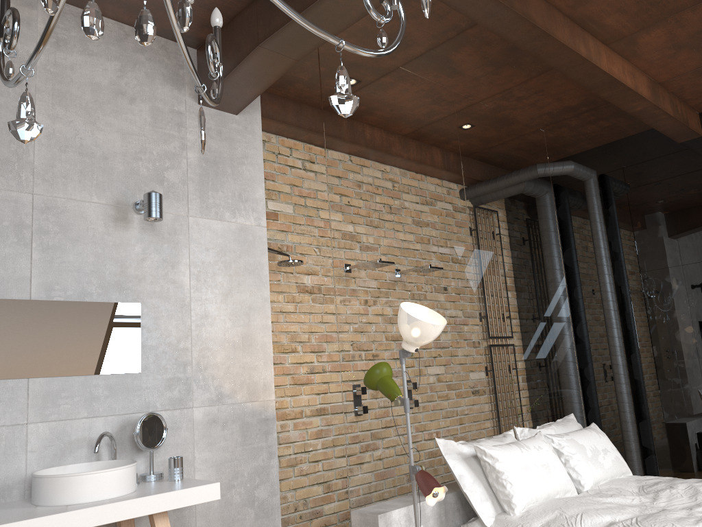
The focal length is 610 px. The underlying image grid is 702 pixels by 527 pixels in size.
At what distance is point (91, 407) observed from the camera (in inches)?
121

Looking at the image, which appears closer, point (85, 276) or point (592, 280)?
point (85, 276)

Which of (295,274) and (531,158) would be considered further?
(531,158)

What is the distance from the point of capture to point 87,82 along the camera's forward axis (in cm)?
339

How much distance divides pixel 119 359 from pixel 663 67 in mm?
4402

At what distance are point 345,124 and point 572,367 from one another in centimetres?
301

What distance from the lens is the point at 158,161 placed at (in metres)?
3.60

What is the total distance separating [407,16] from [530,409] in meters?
3.00

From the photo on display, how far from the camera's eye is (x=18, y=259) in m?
2.97

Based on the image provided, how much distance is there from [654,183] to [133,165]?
480cm

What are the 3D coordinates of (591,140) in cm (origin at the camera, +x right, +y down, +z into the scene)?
(242, -124, 610)

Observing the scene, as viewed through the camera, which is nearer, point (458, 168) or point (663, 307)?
point (458, 168)

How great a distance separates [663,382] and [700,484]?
2.19 metres

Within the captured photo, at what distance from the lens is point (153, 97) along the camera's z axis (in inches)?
144

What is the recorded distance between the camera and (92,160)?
3.32 meters

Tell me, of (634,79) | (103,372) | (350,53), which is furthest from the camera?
(634,79)

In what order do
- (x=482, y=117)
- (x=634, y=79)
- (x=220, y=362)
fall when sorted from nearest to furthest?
(x=220, y=362) < (x=634, y=79) < (x=482, y=117)

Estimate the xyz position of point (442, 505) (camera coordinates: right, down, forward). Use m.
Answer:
(0.53, 1.39, 3.51)

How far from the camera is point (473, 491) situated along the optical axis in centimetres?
340

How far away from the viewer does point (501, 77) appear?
4.63 m

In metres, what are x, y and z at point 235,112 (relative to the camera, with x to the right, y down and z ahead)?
(-0.77, -1.00, 4.03)

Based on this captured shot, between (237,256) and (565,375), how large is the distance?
9.95 feet

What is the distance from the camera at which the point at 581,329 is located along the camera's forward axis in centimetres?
627
